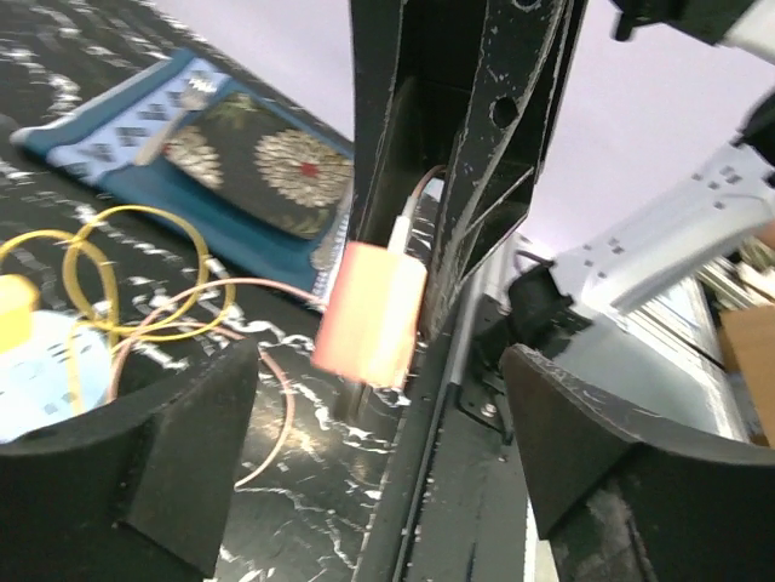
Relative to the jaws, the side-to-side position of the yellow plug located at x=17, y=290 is 23.6cm to the left.
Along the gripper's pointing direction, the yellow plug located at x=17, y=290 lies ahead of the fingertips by 11.2cm.
